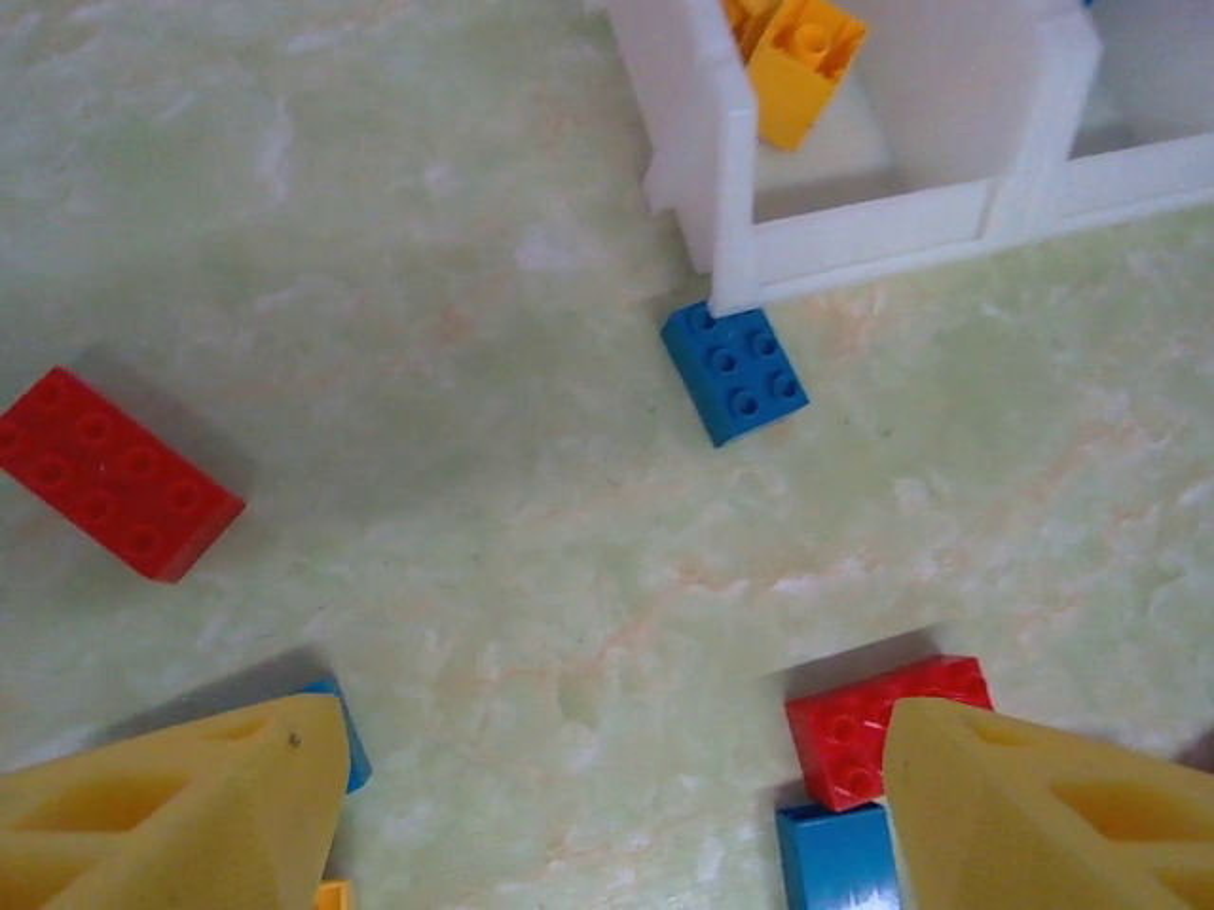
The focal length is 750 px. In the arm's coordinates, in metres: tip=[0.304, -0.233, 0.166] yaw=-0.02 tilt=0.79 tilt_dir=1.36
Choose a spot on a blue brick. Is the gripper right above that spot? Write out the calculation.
Blue brick: at (831, 854)
Where the gripper would land: (526, 666)
Error right in the picture ≈ 0.095 m
Error up in the picture ≈ -0.055 m
Picture right, in the arm's axes = (cos(yaw), sin(yaw)) = (cos(-0.02), sin(-0.02)) = (1.000, -0.020)
Picture up, in the arm's axes = (-sin(yaw), cos(yaw)) = (0.020, 1.000)
Move = error right × picture right + error up × picture up = 0.095 × (1.000, -0.020) + (-0.055) × (0.020, 1.000) = (0.094, -0.057) m
Goal = tip + move = (0.304, -0.233) + (0.094, -0.057) = (0.398, -0.290) m
Distance to move = √(0.094² + (-0.057)²) = 0.110 m
Lined up (within 0.02 m)? 0.110 ≥ 0.02, so no
